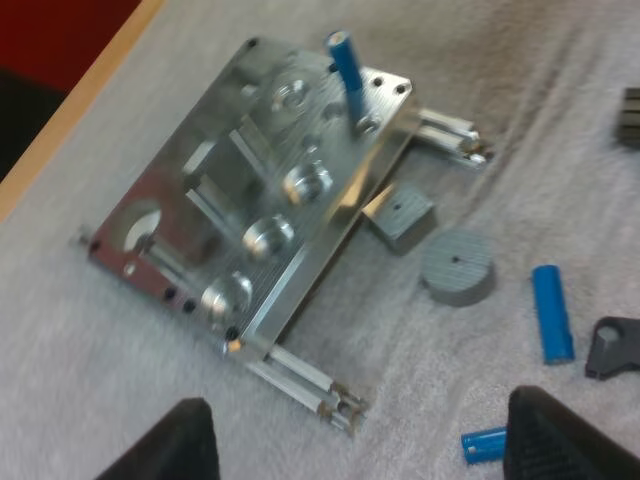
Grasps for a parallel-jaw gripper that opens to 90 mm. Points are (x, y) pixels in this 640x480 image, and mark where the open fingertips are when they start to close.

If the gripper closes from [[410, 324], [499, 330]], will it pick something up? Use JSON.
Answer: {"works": false, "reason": "misses"}

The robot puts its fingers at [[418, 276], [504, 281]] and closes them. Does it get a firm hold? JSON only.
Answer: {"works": true}

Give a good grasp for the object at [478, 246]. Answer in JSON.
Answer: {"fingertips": [[413, 288], [508, 255]]}

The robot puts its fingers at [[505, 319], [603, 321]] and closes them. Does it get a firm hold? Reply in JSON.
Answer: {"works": false, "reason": "blocked"}

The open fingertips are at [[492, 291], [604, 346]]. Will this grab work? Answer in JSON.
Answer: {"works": false, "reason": "blocked"}

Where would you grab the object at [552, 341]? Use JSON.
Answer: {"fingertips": [[520, 320], [584, 313]]}

